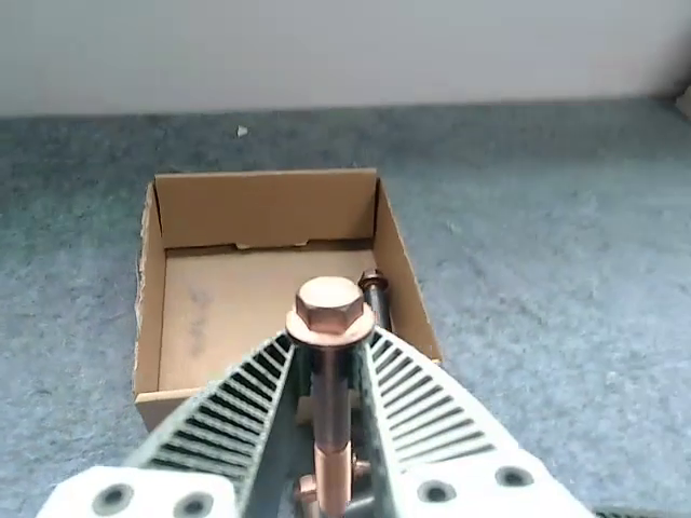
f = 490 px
depth reading for the surface at <113, 414>:
27 cm
more remote of the upright copper bolt seen at <329, 318> and the surface at <625, 378>:
The surface at <625, 378>
camera-to-surface at <144, 57> distance:
40 cm
nearer item, the surface at <92, 209> vs the surface at <17, 383>:
The surface at <17, 383>
direct distance the upright copper bolt seen at <329, 318>–the surface at <17, 383>:
24 cm
the surface at <144, 57>–the surface at <625, 378> distance:
43 cm
3D distance between the surface at <92, 209> and the surface at <113, 414>:
16 cm
the surface at <339, 244> distance from viewpoint:
36 cm
